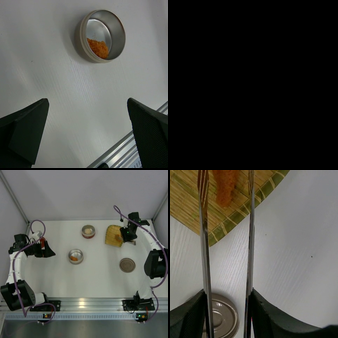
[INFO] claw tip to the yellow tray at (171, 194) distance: 14.8 cm
